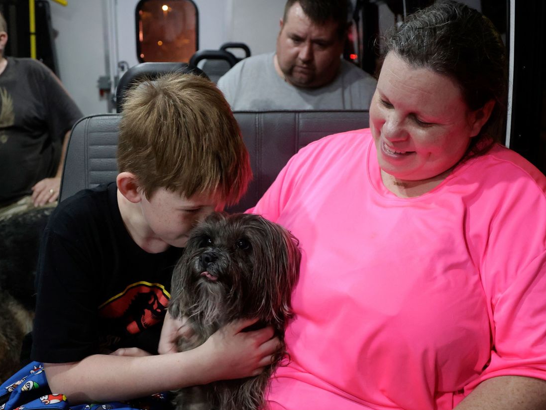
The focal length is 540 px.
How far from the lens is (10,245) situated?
2190 mm

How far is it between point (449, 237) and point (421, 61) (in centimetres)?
34

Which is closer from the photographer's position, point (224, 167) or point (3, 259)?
point (224, 167)

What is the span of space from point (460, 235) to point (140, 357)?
759 millimetres

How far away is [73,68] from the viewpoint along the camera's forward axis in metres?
7.03

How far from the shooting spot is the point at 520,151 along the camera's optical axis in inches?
74.8

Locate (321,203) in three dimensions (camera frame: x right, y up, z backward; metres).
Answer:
(0.11, 0.00, -1.30)

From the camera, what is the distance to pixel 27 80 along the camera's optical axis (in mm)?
3125

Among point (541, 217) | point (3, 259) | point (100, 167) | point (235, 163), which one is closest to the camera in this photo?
point (541, 217)

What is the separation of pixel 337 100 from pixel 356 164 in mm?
1422

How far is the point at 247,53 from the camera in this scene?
5214 mm

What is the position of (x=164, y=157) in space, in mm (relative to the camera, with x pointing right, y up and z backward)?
(-237, 103, -1177)

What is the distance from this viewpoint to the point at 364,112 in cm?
191

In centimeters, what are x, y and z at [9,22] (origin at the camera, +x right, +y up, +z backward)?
(-283, 196, -574)

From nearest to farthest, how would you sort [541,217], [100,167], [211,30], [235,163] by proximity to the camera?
[541,217]
[235,163]
[100,167]
[211,30]

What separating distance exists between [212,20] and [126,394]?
6.43 m

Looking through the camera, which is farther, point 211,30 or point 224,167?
point 211,30

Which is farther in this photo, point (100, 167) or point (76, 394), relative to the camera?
point (100, 167)

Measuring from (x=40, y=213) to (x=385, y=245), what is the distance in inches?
69.0

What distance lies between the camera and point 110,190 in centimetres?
139

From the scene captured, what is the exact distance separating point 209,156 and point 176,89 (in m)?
0.18

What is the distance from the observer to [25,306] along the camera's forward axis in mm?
2146

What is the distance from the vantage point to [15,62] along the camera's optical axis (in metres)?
3.20
